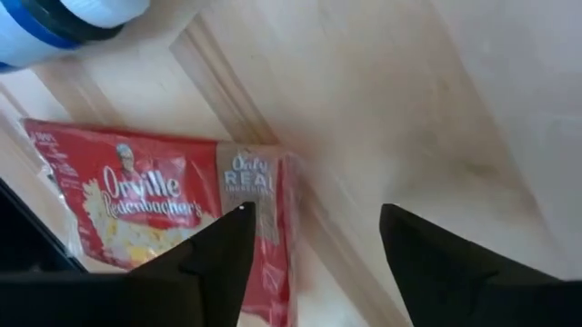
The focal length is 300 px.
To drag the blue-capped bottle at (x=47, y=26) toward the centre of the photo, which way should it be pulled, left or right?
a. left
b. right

b. right

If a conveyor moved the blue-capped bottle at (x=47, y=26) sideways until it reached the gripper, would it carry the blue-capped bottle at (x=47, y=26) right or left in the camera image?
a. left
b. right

b. right

